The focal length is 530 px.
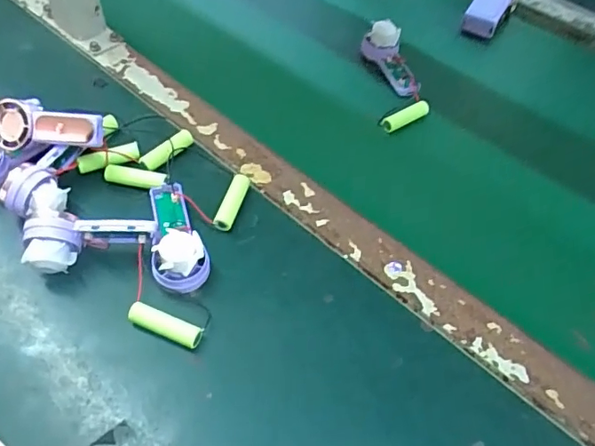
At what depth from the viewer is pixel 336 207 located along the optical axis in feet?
1.426

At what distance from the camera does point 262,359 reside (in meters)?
0.354

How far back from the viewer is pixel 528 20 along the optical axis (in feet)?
2.097

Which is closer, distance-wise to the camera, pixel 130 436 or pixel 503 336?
pixel 130 436

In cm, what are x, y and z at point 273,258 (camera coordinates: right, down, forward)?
(-1.9, 2.7, 40.6)

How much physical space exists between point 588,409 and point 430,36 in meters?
0.538

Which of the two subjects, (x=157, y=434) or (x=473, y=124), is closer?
(x=157, y=434)

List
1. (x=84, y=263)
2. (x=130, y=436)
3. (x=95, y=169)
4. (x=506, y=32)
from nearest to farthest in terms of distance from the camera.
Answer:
(x=130, y=436), (x=84, y=263), (x=95, y=169), (x=506, y=32)

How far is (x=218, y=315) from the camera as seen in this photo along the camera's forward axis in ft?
1.225

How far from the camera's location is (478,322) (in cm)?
37.6

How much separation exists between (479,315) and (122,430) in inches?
9.86

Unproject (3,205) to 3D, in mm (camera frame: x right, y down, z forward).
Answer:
(-229, -13, 414)

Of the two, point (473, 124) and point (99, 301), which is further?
point (473, 124)

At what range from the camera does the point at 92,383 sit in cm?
34.0

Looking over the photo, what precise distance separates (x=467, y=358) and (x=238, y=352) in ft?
0.512

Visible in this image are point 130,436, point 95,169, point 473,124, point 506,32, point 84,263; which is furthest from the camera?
point 506,32

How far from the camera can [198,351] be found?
1.177 feet

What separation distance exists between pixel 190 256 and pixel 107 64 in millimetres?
311

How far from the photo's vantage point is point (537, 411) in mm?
343

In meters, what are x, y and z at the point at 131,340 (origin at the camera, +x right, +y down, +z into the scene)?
(-0.112, 0.080, 0.360)

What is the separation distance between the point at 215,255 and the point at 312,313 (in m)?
0.086

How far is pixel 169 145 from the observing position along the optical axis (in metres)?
0.455

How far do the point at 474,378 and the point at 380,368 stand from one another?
64 mm
